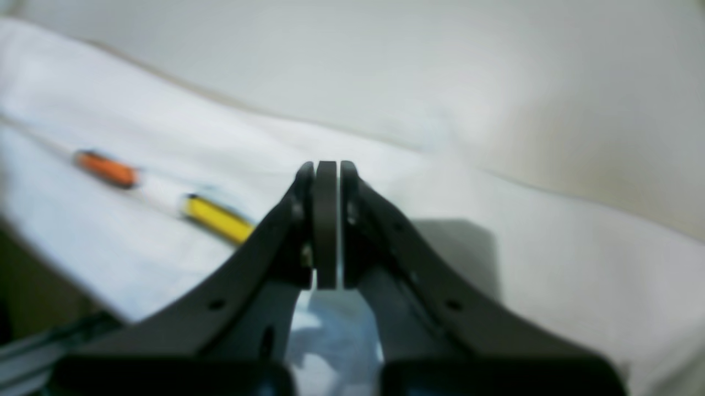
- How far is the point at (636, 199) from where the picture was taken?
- Close to 117 mm.
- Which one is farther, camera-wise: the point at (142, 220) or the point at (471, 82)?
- The point at (142, 220), it's more distant.
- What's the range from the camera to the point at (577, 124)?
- Roughly 121 mm.
